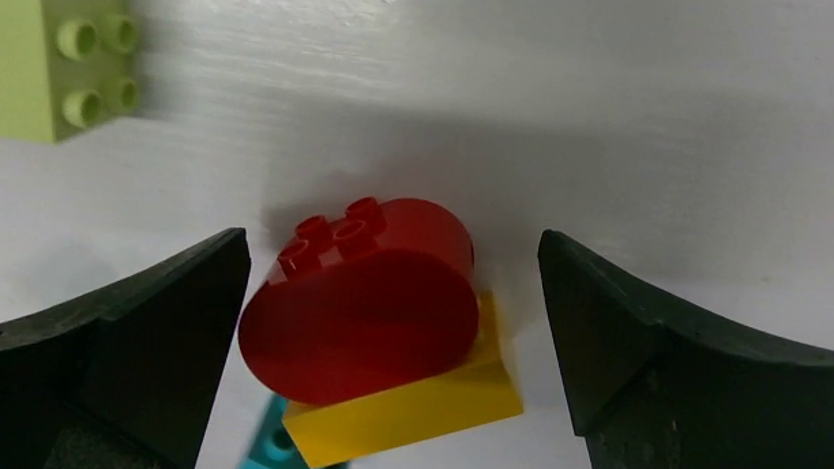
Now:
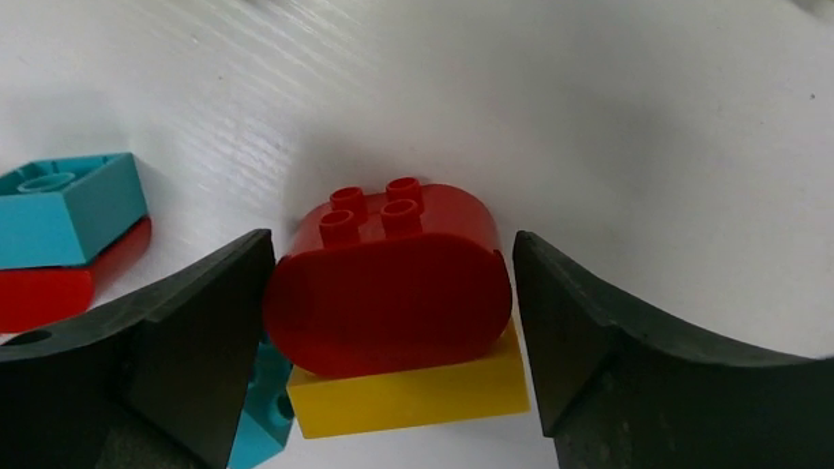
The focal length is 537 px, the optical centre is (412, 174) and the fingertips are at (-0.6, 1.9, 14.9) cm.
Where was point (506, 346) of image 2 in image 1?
[483, 353]
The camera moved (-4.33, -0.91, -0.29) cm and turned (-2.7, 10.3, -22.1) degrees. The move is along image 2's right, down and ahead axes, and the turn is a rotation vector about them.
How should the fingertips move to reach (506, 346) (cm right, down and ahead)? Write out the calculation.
Same point in image 1: (483, 353)
Lens distortion: small
Corrected for the turn = (483, 353) rotated by (2.7, -10.3, 22.1) degrees = (321, 321)
Disparity in x = 321 − 506 = -185 px
Pixels from centre = 321 − 412 = -91 px
Depth = (focal length × move right − pixels from centre × move ahead) ÷ disparity = (537 × (-4.33) − (-91) × (-0.29)) ÷ (-185) = (-2325.21 − 26.39) ÷ (-185) = -2351.6 ÷ (-185) = 12.7 cm
Right of the camera = (x − centre x) × depth ÷ focal length = (506 − 412) × 12.7 ÷ 537 = 2.2 cm
Down from the camera = (y − centre y) × depth ÷ focal length = (346 − 174) × 12.7 ÷ 537 = 4.1 cm
Offset = (right, down, depth) − fingertips = (2.2, 4.1, 12.7) − (-0.6, 1.9, 14.9) = (2.8, 2.2, -2.2) cm
Would closing now pinch that exact spot? maybe
